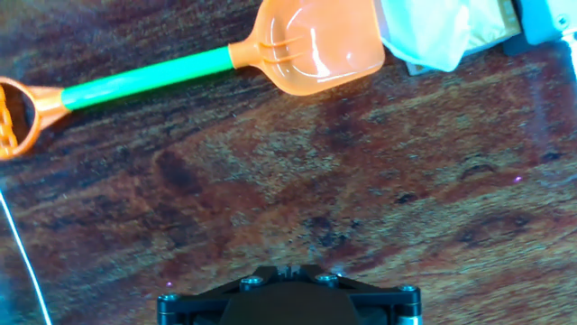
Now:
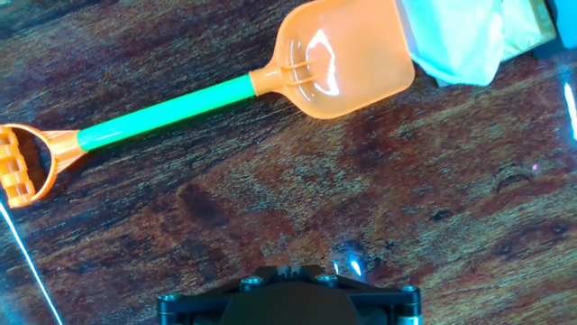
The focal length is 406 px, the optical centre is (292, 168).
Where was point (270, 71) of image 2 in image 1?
[249, 45]
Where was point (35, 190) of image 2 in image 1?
[17, 144]
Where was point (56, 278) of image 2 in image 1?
[32, 232]
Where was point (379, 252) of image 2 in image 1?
[344, 230]
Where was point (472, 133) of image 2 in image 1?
[440, 121]
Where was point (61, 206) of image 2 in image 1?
[42, 162]
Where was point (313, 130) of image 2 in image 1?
[288, 108]
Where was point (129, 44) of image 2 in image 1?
[119, 12]
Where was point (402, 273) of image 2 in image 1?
[365, 252]
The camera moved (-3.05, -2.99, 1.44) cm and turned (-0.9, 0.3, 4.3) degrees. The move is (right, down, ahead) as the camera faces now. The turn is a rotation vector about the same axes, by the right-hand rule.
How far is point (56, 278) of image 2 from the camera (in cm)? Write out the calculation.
In image 1: (32, 232)
Lens distortion: small
With the camera's turn undone = (32, 232) rotated by (0.9, -0.3, -4.3) degrees = (35, 245)
Parallax in y = 245 - 278 = -33 px
Pixels from centre = 245 - 168 = 77 px
Depth = (focal length · move down - pixels from centre · move ahead) / parallax = (406 · (-2.99) - 77 · 1.44) / (-33) = (-1213.94 - 110.88) / (-33) = -1324.82 / (-33) = 40.1 cm
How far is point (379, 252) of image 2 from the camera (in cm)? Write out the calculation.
In image 1: (344, 230)
Lens distortion: small
With the camera's turn undone = (344, 230) rotated by (0.9, -0.3, -4.3) degrees = (346, 219)
Parallax in x = 346 - 379 = -33 px
Pixels from centre = 346 - 292 = 54 px
Depth = (focal length · move right - pixels from centre · move ahead) / parallax = (406 · (-3.05) - 54 · 1.44) / (-33) = (-1238.3 - 77.76) / (-33) = -1316.06 / (-33) = 39.9 cm
